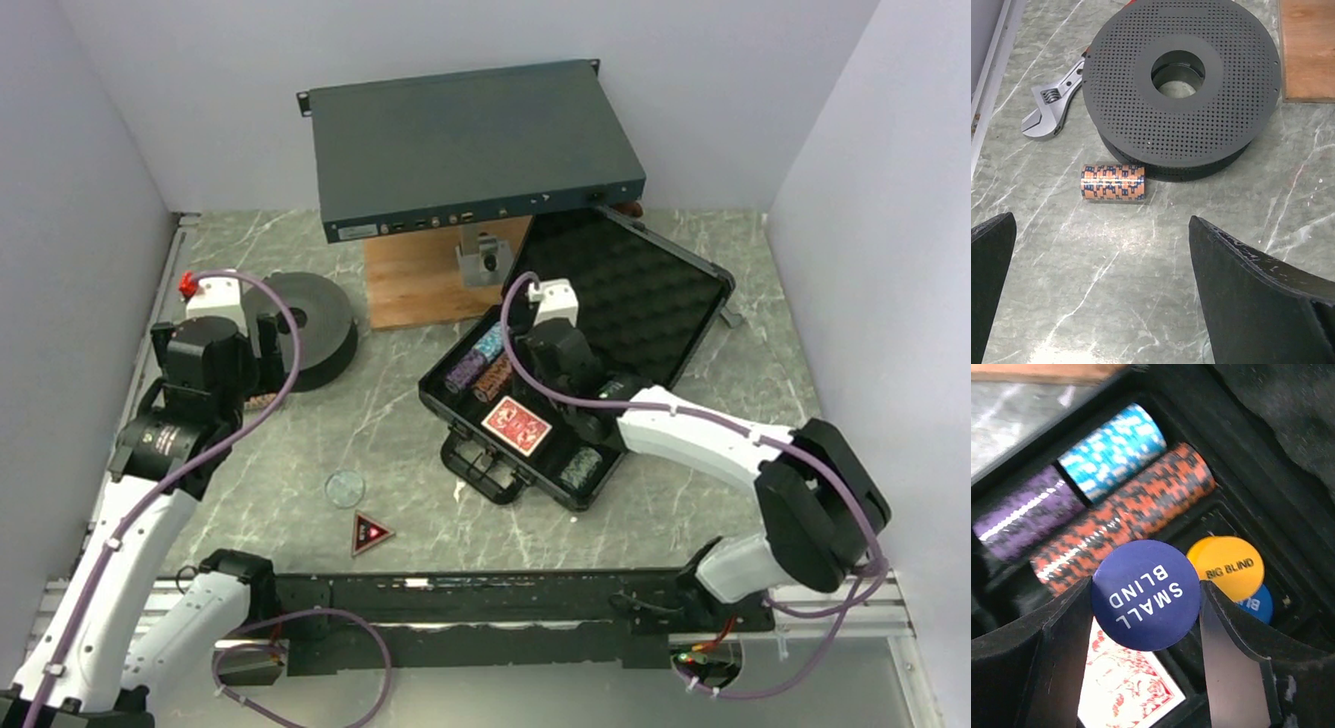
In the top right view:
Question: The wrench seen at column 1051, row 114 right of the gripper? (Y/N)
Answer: N.

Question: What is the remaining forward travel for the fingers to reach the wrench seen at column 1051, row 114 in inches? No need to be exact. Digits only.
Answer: 9

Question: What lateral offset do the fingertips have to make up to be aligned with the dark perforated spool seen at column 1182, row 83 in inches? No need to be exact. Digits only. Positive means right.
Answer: 3

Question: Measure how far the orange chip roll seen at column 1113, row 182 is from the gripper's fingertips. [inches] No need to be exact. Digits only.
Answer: 8

